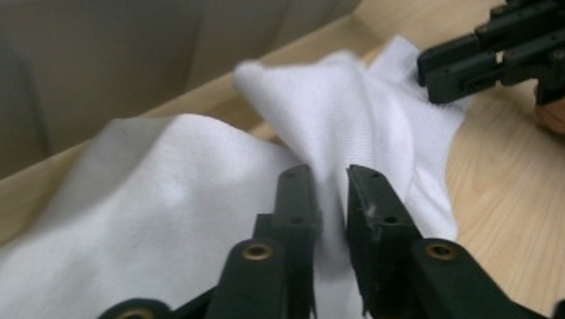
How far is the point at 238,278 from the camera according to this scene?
61 millimetres

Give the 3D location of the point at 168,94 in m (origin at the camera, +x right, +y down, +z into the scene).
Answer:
(-0.049, -0.028, 0.156)

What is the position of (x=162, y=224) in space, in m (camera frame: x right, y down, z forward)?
(-0.035, 0.019, 0.104)

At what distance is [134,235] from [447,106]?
0.207 metres

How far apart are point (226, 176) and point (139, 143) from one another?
0.107ft

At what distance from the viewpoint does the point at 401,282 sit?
7.5 cm

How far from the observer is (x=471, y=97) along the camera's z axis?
0.264 metres

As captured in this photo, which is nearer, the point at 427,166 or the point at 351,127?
the point at 351,127

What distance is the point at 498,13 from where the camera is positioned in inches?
9.20

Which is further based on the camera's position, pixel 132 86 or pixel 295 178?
pixel 132 86

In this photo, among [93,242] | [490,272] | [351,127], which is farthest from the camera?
[490,272]

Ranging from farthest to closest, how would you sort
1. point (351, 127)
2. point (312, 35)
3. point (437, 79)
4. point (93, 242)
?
point (312, 35) > point (437, 79) > point (351, 127) > point (93, 242)

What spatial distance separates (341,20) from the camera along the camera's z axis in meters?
0.256

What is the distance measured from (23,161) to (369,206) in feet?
0.372

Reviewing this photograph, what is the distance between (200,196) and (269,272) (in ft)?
0.185

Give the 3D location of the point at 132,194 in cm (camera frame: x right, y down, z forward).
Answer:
(-4.3, 1.0, 10.4)

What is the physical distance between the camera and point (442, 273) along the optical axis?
0.198ft

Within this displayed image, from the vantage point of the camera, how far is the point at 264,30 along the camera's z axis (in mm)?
176

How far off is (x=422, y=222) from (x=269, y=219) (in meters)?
0.109

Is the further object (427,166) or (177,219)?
(427,166)

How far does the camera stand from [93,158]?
12.3cm

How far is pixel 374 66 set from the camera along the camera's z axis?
9.22 inches

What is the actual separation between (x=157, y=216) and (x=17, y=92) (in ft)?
0.160
